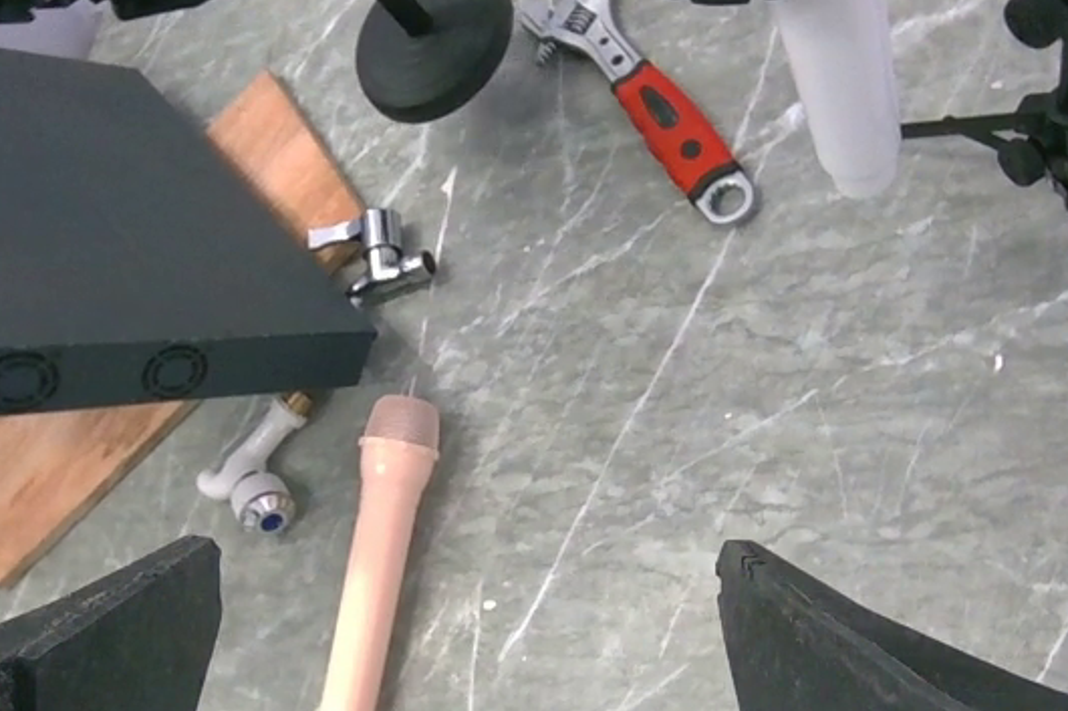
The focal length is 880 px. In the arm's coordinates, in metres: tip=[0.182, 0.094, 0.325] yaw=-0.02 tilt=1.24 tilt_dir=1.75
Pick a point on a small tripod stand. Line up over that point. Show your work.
Small tripod stand: pixel (1060, 11)
Where the gripper would land: (818, 667)
Gap right in the image: about 0.129 m
Gap up in the image: about 0.206 m
Image right, in the arm's axes = (cos(yaw), sin(yaw)) = (cos(-0.02), sin(-0.02)) = (1.000, -0.020)
Image up, in the arm's axes = (-sin(yaw), cos(yaw)) = (0.020, 1.000)
Move = gap right * image right + gap up * image up = 0.129 * (1.000, -0.020) + 0.206 * (0.020, 1.000) = (0.133, 0.203) m
Goal = tip + move = (0.182, 0.094) + (0.133, 0.203) = (0.315, 0.297) m
Length of the move = sqrt(0.133^2 + 0.203^2) = 0.243 m
Lined up already (within 0.02 m)? 0.243 >= 0.02, so no
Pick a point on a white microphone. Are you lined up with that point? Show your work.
White microphone: pixel (829, 11)
Where the gripper would land: (818, 667)
Gap right in the image: about 0.061 m
Gap up in the image: about 0.177 m
Image right, in the arm's axes = (cos(yaw), sin(yaw)) = (cos(-0.02), sin(-0.02)) = (1.000, -0.020)
Image up, in the arm's axes = (-sin(yaw), cos(yaw)) = (0.020, 1.000)
Move = gap right * image right + gap up * image up = 0.061 * (1.000, -0.020) + 0.177 * (0.020, 1.000) = (0.065, 0.176) m
Goal = tip + move = (0.182, 0.094) + (0.065, 0.176) = (0.247, 0.270) m
Length of the move = sqrt(0.065^2 + 0.176^2) = 0.188 m
Lined up (within 0.02 m)? 0.188 >= 0.02, so no
